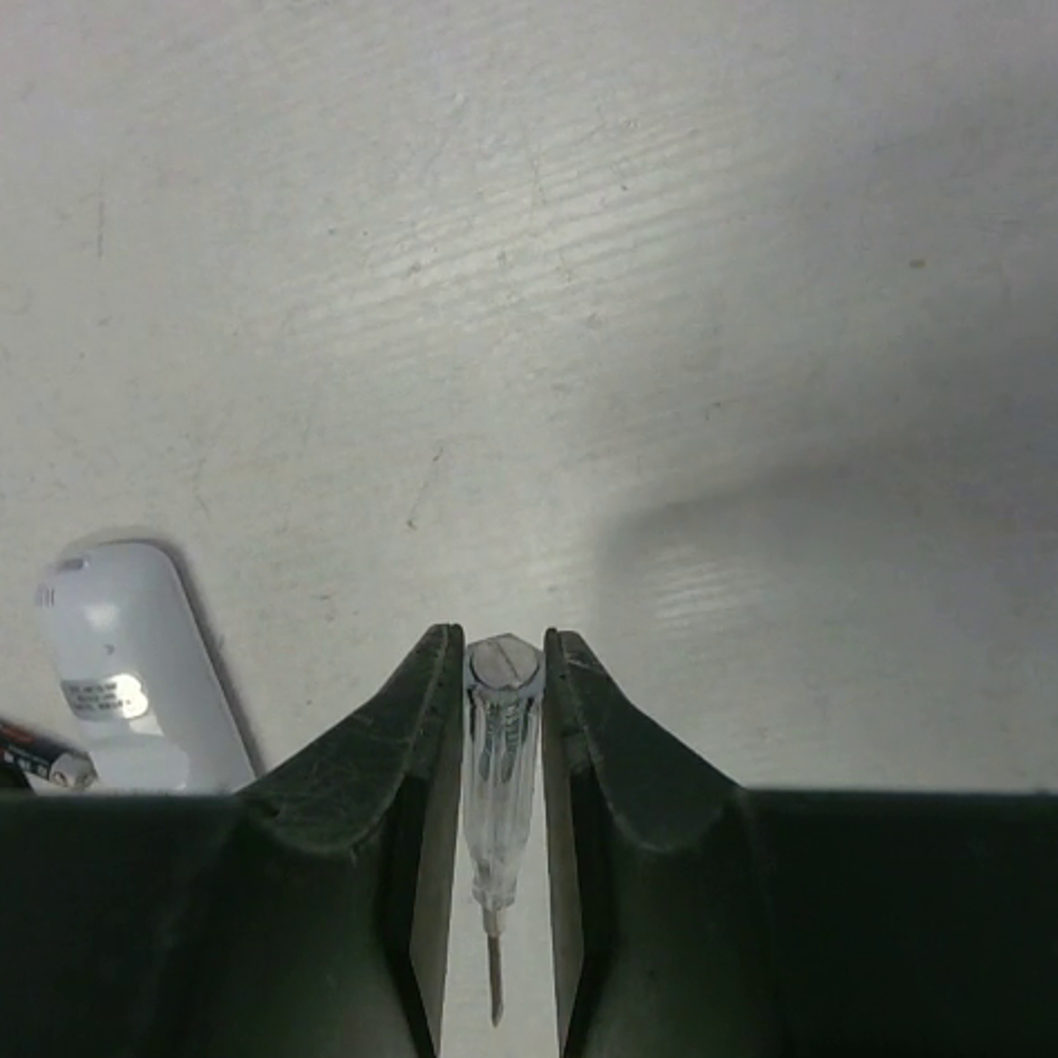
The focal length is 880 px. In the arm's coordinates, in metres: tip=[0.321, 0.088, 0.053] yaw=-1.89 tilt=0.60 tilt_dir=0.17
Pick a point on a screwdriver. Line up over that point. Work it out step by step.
Screwdriver: pixel (502, 665)
Spot straight below the gripper: (501, 644)
Offset right in the picture: about 0.004 m
Offset up in the picture: about 0.003 m
Picture right, in the arm's axes = (cos(yaw), sin(yaw)) = (cos(-1.89), sin(-1.89)) = (-0.314, -0.949)
Picture up, in the arm's axes = (-sin(yaw), cos(yaw)) = (0.949, -0.314)
Move = offset right * picture right + offset up * picture up = 0.004 * (-0.314, -0.949) + 0.003 * (0.949, -0.314) = (0.002, -0.005) m
Goal = tip + move = (0.321, 0.088) + (0.002, -0.005) = (0.323, 0.083) m
Distance to move = sqrt(0.002^2 + (-0.005)^2) = 0.005 m
Lined up to begin with (within 0.02 m)? 0.005 < 0.02, so yes
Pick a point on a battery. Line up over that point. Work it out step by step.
Battery: pixel (3, 739)
Spot straight below the gripper: (501, 644)
Offset right in the picture: about -0.180 m
Offset up in the picture: about -0.086 m
Picture right, in the arm's axes = (cos(yaw), sin(yaw)) = (cos(-1.89), sin(-1.89)) = (-0.314, -0.949)
Picture up, in the arm's axes = (-sin(yaw), cos(yaw)) = (0.949, -0.314)
Move = offset right * picture right + offset up * picture up = -0.180 * (-0.314, -0.949) + (-0.086) * (0.949, -0.314) = (-0.025, 0.198) m
Goal = tip + move = (0.321, 0.088) + (-0.025, 0.198) = (0.296, 0.286) m
Distance to move = sqrt((-0.025)^2 + 0.198^2) = 0.200 m
Lined up to begin with (within 0.02 m)? 0.200 >= 0.02, so no
